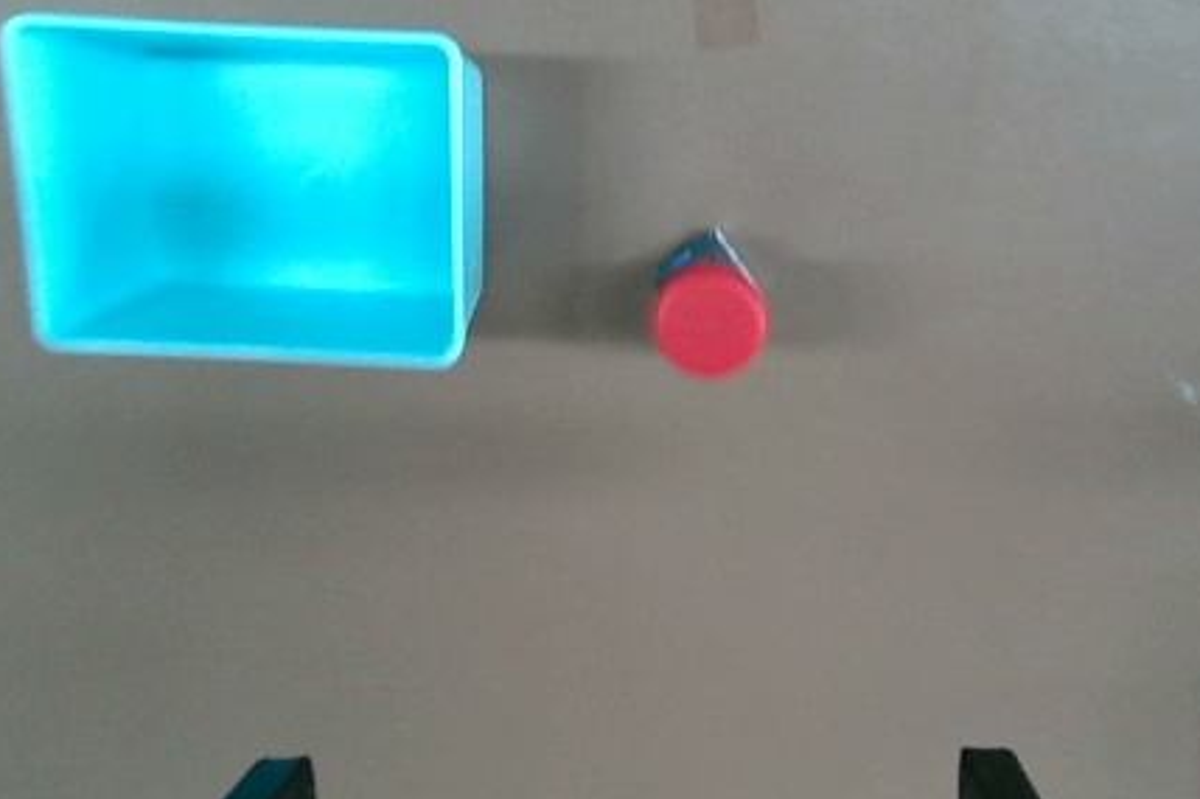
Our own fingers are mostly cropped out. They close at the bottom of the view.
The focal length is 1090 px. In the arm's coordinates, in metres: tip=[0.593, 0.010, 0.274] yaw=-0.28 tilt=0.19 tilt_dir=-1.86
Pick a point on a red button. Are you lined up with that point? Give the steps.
Red button: at (710, 323)
Where the gripper would land: (687, 330)
Gap right in the image ≈ 0.010 m
Gap up in the image ≈ 0.020 m
Image right, in the arm's axes = (cos(yaw), sin(yaw)) = (cos(-0.28), sin(-0.28)) = (0.961, -0.276)
Image up, in the arm's axes = (-sin(yaw), cos(yaw)) = (0.276, 0.961)
Move = gap right × image right + gap up × image up = 0.010 × (0.961, -0.276) + 0.020 × (0.276, 0.961) = (0.015, 0.016) m
Target = tip + move = (0.593, 0.010) + (0.015, 0.016) = (0.608, 0.026) m
Distance to move = √(0.015² + 0.016²) = 0.022 m
Lined up (within 0.02 m)? 0.022 ≥ 0.02, so no
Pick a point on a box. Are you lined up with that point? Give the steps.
Box: at (256, 318)
Where the gripper would land: (687, 330)
Gap right in the image ≈ -0.157 m
Gap up in the image ≈ 0.017 m
Image right, in the arm's axes = (cos(yaw), sin(yaw)) = (cos(-0.28), sin(-0.28)) = (0.961, -0.276)
Image up, in the arm's axes = (-sin(yaw), cos(yaw)) = (0.276, 0.961)
Move = gap right × image right + gap up × image up = -0.157 × (0.961, -0.276) + 0.017 × (0.276, 0.961) = (-0.146, 0.060) m
Target = tip + move = (0.593, 0.010) + (-0.146, 0.060) = (0.447, 0.070) m
Distance to move = √((-0.146)² + 0.060²) = 0.158 m
Lined up (within 0.02 m)? 0.158 ≥ 0.02, so no
